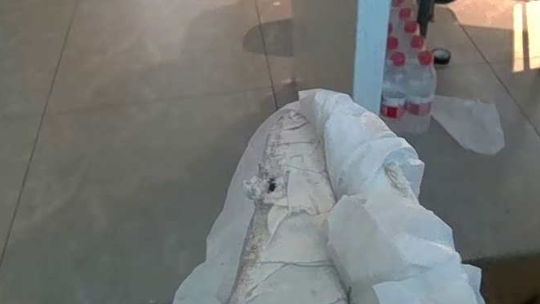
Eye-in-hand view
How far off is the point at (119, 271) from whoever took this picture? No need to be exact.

The camera is 103cm from the point at (119, 271).

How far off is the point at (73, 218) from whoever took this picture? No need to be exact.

The camera is 113cm from the point at (73, 218).

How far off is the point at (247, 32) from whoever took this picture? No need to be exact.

The camera is 161cm from the point at (247, 32).

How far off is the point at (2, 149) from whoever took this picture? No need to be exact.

The camera is 129cm from the point at (2, 149).

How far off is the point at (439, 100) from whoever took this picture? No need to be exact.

The camera is 133cm from the point at (439, 100).

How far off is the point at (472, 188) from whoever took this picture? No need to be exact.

The camera is 112cm from the point at (472, 188).

